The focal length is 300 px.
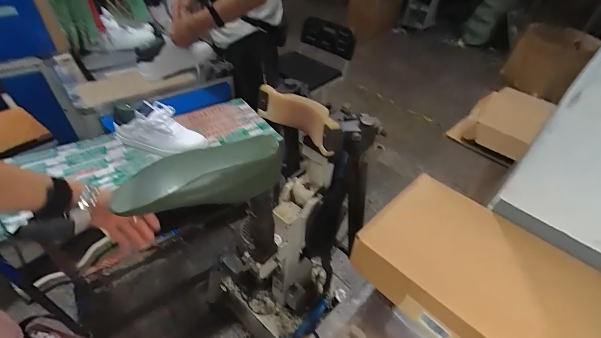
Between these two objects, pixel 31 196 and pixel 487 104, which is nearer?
pixel 31 196

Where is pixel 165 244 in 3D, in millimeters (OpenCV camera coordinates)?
(-658, 367, 1456)

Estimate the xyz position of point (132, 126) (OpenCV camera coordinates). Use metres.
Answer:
(-0.507, -0.127, 0.901)

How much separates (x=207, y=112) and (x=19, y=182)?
2.561 feet

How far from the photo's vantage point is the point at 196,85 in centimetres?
125.0

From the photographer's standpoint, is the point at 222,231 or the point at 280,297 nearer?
the point at 280,297

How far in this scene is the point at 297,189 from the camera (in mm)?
779

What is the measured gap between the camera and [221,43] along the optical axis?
1273 mm

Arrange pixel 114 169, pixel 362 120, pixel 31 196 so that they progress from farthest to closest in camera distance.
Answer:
pixel 114 169 > pixel 362 120 > pixel 31 196

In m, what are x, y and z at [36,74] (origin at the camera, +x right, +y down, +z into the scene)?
(-1.067, -0.381, 1.205)

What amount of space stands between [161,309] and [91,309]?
288 mm

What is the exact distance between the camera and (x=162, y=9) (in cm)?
154.7

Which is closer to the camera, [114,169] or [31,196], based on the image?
[31,196]

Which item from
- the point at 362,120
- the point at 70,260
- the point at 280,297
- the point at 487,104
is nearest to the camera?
the point at 362,120

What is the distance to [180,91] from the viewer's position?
4.115 ft

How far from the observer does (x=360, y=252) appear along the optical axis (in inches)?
21.26

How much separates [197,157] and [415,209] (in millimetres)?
426

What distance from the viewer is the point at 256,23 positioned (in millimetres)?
1126

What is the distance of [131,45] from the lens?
52.21 inches

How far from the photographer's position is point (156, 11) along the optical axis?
1.55 metres

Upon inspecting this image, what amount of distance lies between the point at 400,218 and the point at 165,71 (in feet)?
3.55

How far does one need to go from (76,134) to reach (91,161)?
2.122ft

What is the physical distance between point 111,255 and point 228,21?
1.14 m
